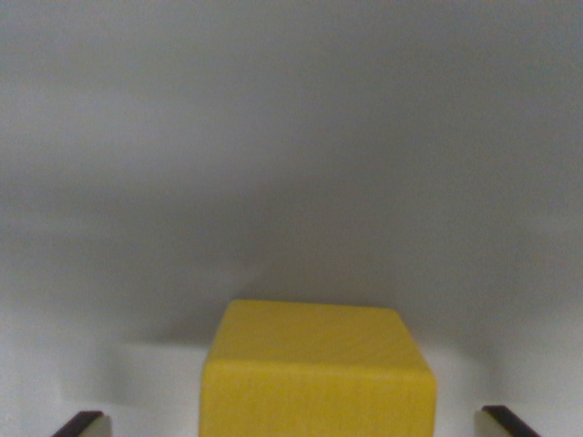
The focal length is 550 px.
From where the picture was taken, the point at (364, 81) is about 13.4 cm away.
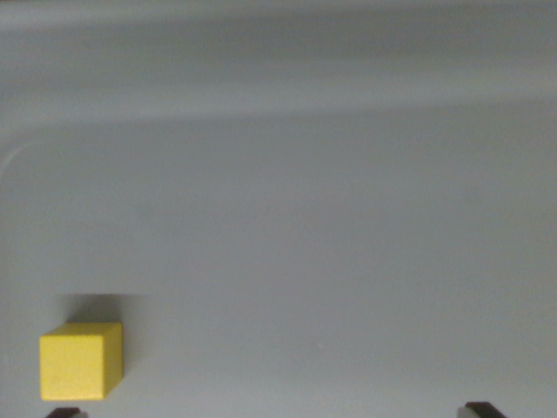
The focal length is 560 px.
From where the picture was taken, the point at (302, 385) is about 42.3 cm away.
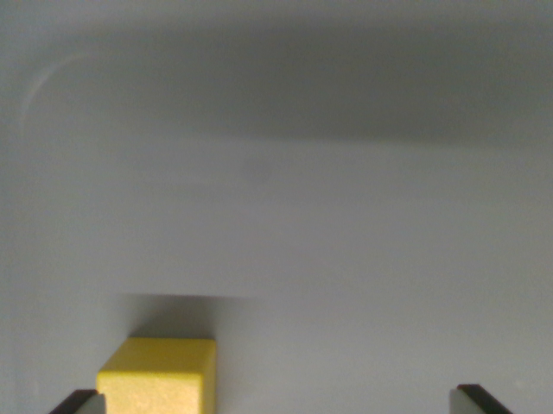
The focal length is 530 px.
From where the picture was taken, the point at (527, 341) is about 25.8 cm away.
